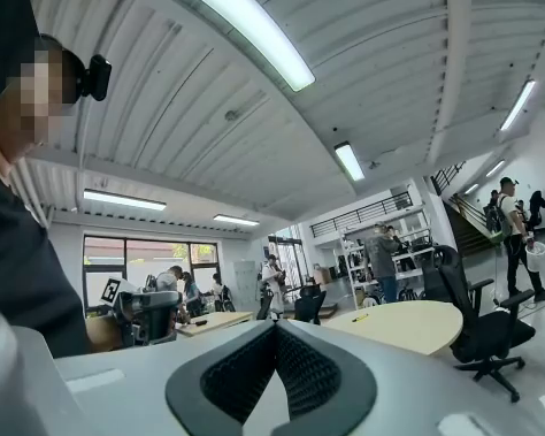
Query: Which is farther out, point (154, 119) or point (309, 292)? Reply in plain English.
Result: Point (309, 292), it's more distant.
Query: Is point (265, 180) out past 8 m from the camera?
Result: No
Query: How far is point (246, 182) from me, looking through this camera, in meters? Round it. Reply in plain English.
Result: It's 3.1 m away.
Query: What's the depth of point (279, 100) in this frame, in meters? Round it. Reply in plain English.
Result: It's about 1.5 m away.
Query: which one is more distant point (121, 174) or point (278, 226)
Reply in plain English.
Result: Point (278, 226) is further.
